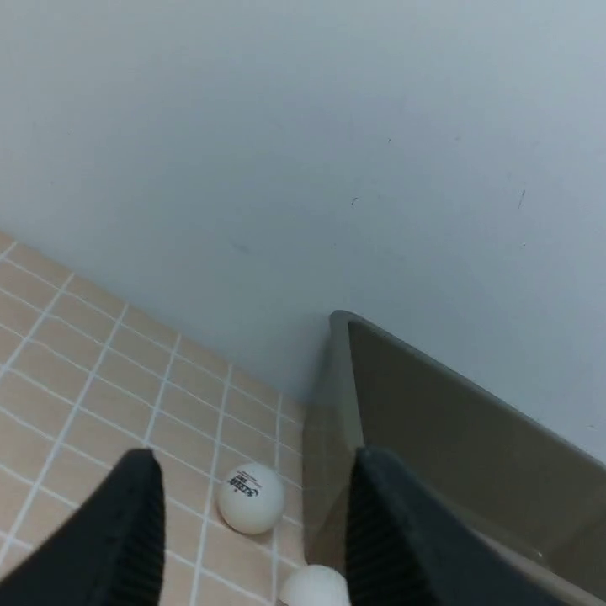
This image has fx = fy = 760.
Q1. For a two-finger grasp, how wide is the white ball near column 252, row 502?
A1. 0.039 m.

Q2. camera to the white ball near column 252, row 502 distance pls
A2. 0.429 m.

